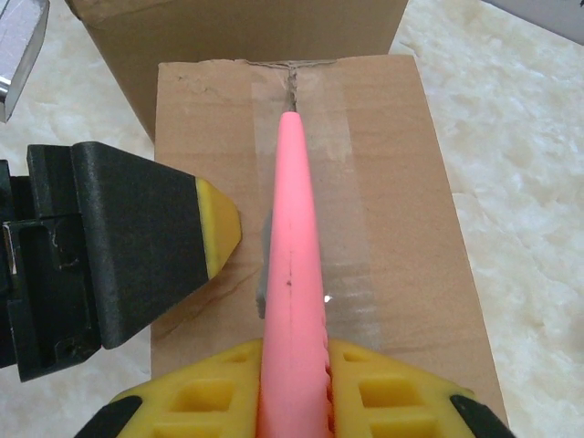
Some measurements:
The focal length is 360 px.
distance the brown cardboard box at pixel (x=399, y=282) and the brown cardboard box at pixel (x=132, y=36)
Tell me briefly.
Somewhere around 18.8 centimetres.
